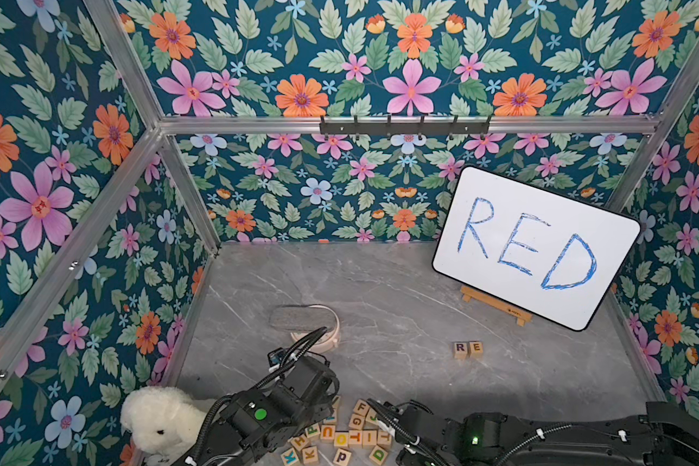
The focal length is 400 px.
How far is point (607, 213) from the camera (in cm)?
86.4
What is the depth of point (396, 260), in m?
1.20
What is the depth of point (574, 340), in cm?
101.7
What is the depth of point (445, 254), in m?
1.06
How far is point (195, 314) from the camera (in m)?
1.12
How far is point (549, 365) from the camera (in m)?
0.97
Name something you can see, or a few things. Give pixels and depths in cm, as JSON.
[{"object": "wooden block purple P", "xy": [342, 458], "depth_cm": 81.0}, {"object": "whiteboard with RED written", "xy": [556, 258], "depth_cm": 93.6}]
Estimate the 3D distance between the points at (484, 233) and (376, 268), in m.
0.34
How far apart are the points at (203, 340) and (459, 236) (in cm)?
71.2
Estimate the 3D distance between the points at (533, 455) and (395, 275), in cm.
70.1
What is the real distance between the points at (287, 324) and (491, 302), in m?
0.52
